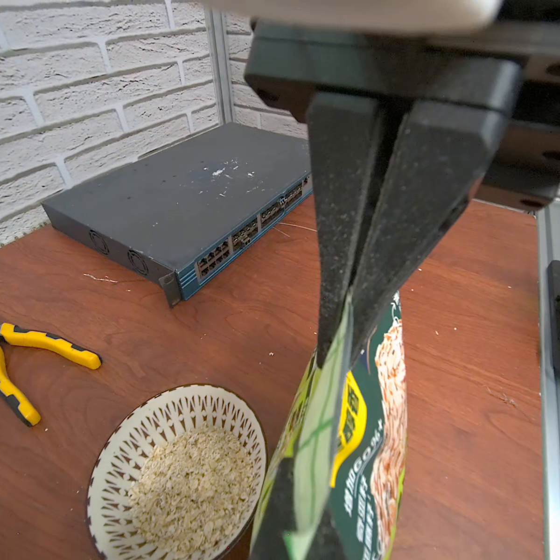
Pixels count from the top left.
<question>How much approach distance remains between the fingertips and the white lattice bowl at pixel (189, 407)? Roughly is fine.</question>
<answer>0.13 m.</answer>
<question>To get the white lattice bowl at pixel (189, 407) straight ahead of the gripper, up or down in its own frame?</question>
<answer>Down.</answer>
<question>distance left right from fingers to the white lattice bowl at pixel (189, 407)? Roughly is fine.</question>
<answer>0.09 m left.</answer>
